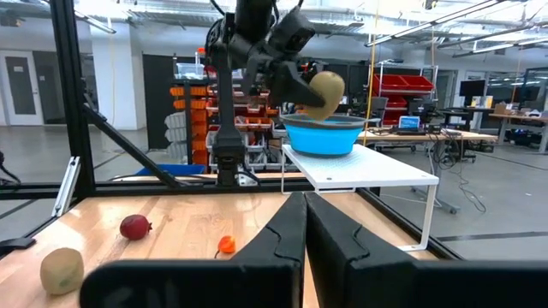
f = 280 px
From where this photo was taken, how far away is the bowl seen at column 324, row 135 in feet? Answer in JSON.
=> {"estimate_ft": 1.8}
What's the distance from my viewpoint to the point at column 501, row 33 in feet? Answer in JSON.
=> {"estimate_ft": 15.8}
Is the point at column 180, row 112 in front of the point at column 444, row 73, as seen from the camera? Answer in JSON.
=> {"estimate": true}
Give the depth of the point at column 149, row 111 relative to the camera. Measure in feet. Answer in JSON.
=> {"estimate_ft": 13.3}
Less than 7.3ft from the camera: is that where the point at column 369, row 23 is? Answer in JSON.
=> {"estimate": false}
Quick one: depth of the point at column 347, row 251 in feet? Answer in JSON.
=> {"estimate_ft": 0.2}
